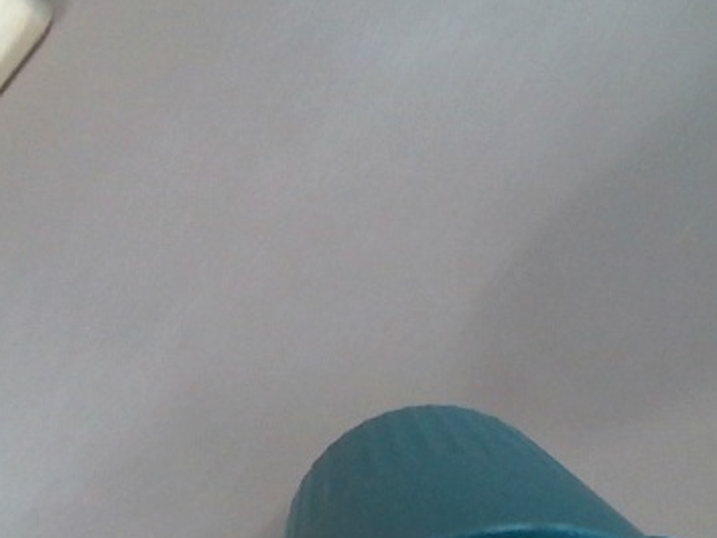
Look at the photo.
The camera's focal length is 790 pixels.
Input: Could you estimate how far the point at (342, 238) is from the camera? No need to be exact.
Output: Estimated at 30 cm.
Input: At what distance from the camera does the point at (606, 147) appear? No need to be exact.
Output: Its depth is about 30 cm.
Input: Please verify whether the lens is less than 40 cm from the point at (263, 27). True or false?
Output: true
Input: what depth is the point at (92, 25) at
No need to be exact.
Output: It's roughly 30 cm from the lens.
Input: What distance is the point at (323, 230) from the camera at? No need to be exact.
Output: Its depth is about 30 cm.
